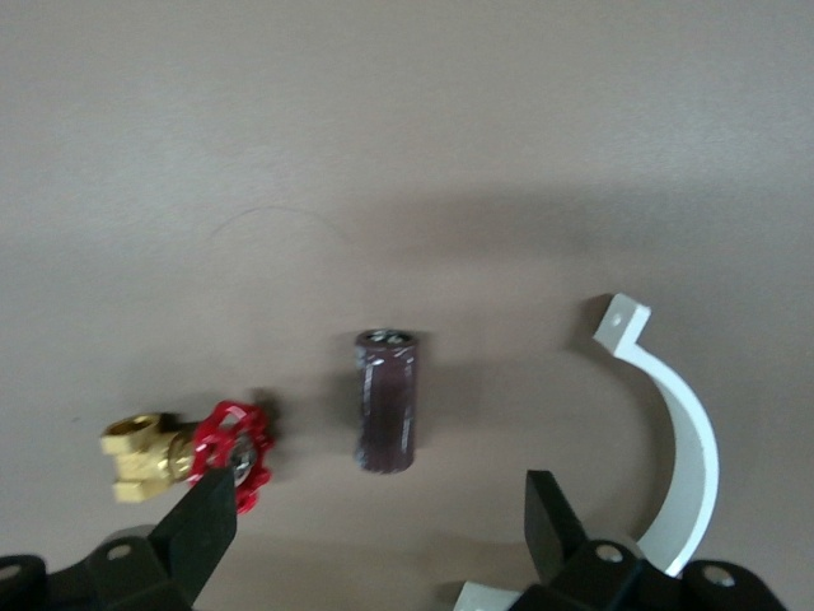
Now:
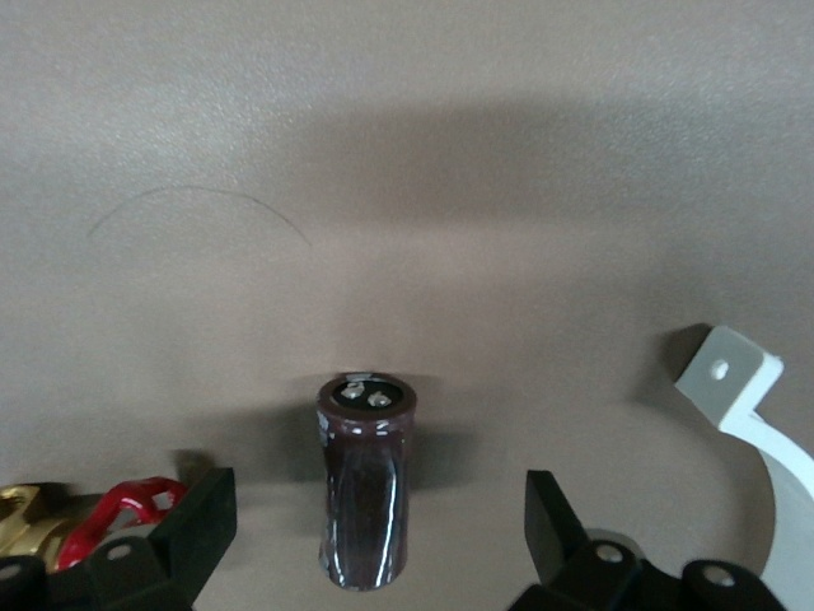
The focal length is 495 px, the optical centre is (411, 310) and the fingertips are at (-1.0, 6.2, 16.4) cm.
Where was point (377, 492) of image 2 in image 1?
[395, 399]
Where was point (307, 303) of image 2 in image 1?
[348, 282]
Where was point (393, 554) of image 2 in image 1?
[406, 445]
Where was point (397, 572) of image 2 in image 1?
[409, 461]
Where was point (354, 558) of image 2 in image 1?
[380, 446]
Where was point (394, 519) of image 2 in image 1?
[406, 419]
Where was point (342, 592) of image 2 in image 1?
[371, 477]
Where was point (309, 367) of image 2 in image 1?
[349, 325]
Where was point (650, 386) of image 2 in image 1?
[578, 338]
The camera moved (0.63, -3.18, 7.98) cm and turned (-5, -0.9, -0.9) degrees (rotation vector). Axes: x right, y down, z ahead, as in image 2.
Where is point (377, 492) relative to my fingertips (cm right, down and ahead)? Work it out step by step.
In image 1: (395, 399)
Lens distortion: small
Without the rotation = (395, 399) rotated by (5, 0.9, 0.9) degrees = (402, 355)
Shift in y = 355 - 492 = -137 px
Pixels from centre = 355 - 310 = 45 px
Depth = (focal length × move down - pixels from centre × move ahead) / shift = (495 × (-3.18) - 45 × 7.98) / (-137) = (-1574.1 - 359.1) / (-137) = -1933.2 / (-137) = 14.1 cm
Right of the camera = (x - centre x) × depth / focal length = (377 - 411) × 14.1 / 495 = -1.0 cm
Down from the camera = (y - centre y) × depth / focal length = (492 - 310) × 14.1 / 495 = 5.2 cm
Offset = (right, down, depth) - fingertips = (-1.0, 5.2, 14.1) - (-1.0, 6.2, 16.4) = (0.0, -1.0, -2.3) cm
Between the fingers? maybe
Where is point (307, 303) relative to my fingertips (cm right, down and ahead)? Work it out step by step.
In image 1: (348, 282)
Lens distortion: small
Without the rotation = (348, 282) rotated by (5, 0.9, 0.9) degrees = (356, 237)
Shift in y = 237 - 303 = -66 px
Pixels from centre = 237 - 310 = -73 px
Depth = (focal length × move down - pixels from centre × move ahead) / shift = (495 × (-3.18) - (-73) × 7.98) / (-66) = (-1574.1 - (-582.54)) / (-66) = -991.56 / (-66) = 15.0 cm
Right of the camera = (x - centre x) × depth / focal length = (307 - 411) × 15.0 / 495 = -3.2 cm
Down from the camera = (y - centre y) × depth / focal length = (303 - 310) × 15.0 / 495 = -0.2 cm
Offset = (right, down, depth) - fingertips = (-3.2, -0.2, 15.0) - (-1.0, 6.2, 16.4) = (-2.2, -6.4, -1.4) cm
Between the fingers? no
